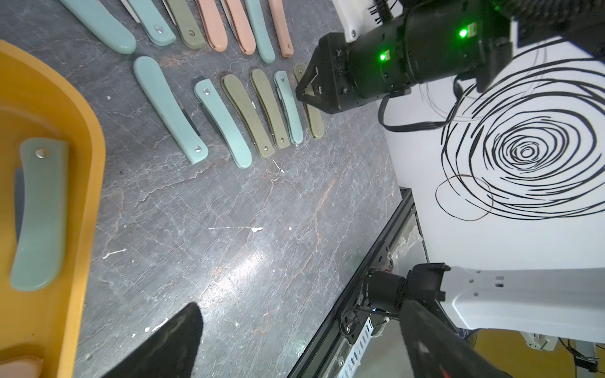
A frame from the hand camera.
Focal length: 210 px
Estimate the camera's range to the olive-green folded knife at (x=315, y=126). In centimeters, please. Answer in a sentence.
The olive-green folded knife at (x=315, y=126) sits 34.4 centimeters from the camera.

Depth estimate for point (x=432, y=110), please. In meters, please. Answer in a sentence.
From the lens, point (x=432, y=110) is about 0.480 meters away.

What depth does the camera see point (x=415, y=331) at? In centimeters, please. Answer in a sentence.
The camera is separated from point (x=415, y=331) by 8.3 centimeters.

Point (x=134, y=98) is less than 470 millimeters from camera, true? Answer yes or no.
yes

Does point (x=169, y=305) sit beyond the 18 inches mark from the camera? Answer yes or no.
no

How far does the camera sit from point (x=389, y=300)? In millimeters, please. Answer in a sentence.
In this image, the depth of point (x=389, y=300) is roughly 365 millimeters.

